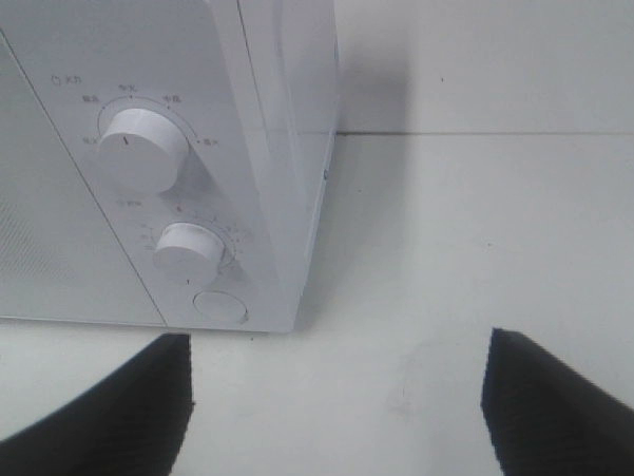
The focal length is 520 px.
Assuming the microwave located at (167,126) does not move, does the gripper need to slide leftward to line up with it? (yes/no)
yes

Moving left or right — which one takes the gripper toward the round button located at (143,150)?
left

Avoiding the microwave located at (167,126): gripper up or down in frame?
down

